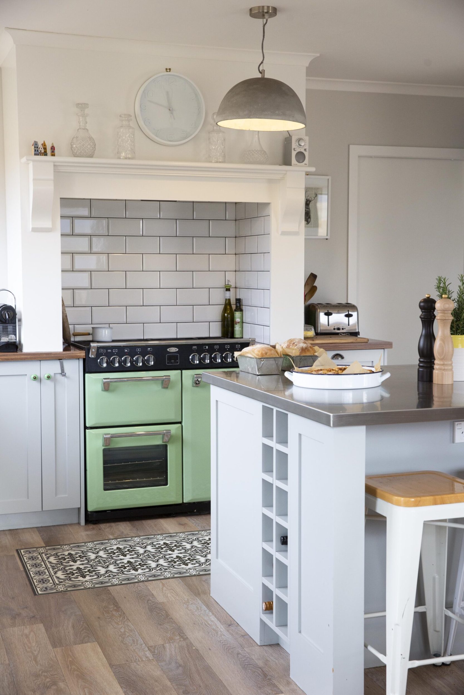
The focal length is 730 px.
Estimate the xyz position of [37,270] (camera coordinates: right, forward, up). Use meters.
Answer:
(-1.03, 3.88, 0.41)

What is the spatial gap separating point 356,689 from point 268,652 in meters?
0.51

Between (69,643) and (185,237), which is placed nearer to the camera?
(69,643)

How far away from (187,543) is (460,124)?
3509 millimetres

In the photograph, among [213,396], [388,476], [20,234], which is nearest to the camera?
[388,476]

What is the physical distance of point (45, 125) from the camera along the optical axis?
3811 mm

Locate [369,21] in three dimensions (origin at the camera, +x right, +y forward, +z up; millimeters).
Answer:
(675, 3607, 1607)

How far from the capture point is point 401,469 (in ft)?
8.07

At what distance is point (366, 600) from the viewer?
2475mm

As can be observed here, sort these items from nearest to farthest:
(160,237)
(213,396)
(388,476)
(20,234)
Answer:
(388,476)
(213,396)
(20,234)
(160,237)

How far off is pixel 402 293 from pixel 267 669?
3250 millimetres

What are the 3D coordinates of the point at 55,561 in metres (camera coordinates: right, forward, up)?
(-0.84, 3.48, -1.02)

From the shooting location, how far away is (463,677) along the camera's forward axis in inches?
96.1

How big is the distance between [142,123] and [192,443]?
1.78m

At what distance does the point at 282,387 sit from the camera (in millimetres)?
2559

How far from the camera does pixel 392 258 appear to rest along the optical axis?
5.13 metres

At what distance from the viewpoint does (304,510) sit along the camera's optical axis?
2.28 m

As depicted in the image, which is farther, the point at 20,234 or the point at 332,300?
the point at 332,300

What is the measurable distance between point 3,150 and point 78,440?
5.74 ft

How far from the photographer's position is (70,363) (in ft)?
12.8

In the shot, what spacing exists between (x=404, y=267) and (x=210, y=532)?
2.39m

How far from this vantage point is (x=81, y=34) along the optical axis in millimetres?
3773
